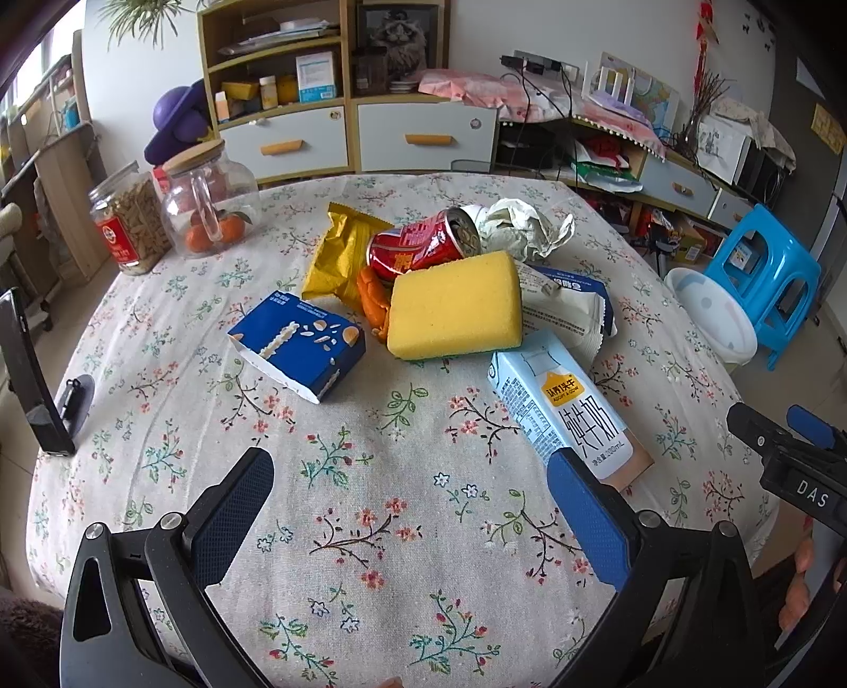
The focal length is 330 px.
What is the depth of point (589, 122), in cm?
68.4
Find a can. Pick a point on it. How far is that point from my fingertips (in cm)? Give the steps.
Where the fingertips would meet: pixel (414, 440), depth ~ 13.1 cm
Can: pixel (445, 237), depth ~ 22.8 cm
Forward = object depth - fingertip depth = 22.8 - 13.1 = 9.7 cm
Right of the fingertips ~ 2.3 cm
Down from the fingertips ~ -12.2 cm
Total distance = sqrt(forward**2 + right**2 + down**2) = sqrt(9.7**2 + 2.3**2 + (-12.2)**2) = 15.8 cm
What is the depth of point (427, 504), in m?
0.176
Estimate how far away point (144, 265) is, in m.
0.323
